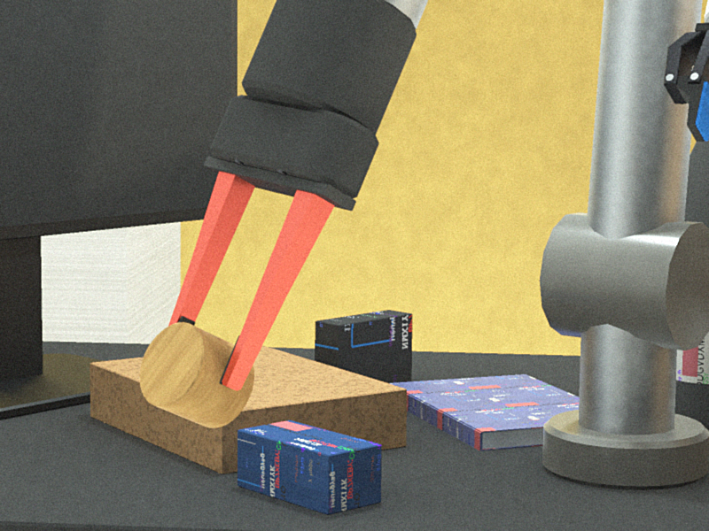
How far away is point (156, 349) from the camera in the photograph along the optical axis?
35.03 inches

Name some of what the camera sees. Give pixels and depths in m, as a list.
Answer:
- book [489, 409]: 1.435 m
- box [368, 344]: 1.546 m

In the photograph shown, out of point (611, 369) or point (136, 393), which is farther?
point (136, 393)

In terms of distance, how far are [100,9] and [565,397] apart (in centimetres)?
54.2

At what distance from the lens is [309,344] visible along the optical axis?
486.5cm

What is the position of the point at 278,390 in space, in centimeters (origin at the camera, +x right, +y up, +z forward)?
(-5.8, -9.6, 135.0)

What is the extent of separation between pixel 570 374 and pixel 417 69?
3321 millimetres

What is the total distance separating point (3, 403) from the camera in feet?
4.805

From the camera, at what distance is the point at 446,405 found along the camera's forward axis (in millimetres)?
1446

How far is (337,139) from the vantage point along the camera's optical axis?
86.8 cm

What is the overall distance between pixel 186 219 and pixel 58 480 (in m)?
0.475

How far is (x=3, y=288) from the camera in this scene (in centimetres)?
154.4

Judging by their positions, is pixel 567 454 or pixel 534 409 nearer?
pixel 567 454

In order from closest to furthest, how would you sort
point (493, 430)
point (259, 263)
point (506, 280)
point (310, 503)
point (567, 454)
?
point (310, 503), point (567, 454), point (493, 430), point (259, 263), point (506, 280)

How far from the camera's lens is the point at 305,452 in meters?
1.186

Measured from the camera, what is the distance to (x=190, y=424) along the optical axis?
1313mm

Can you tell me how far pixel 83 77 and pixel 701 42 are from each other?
705mm

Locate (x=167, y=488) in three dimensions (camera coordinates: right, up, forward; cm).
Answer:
(-13.2, -15.7, 124.0)
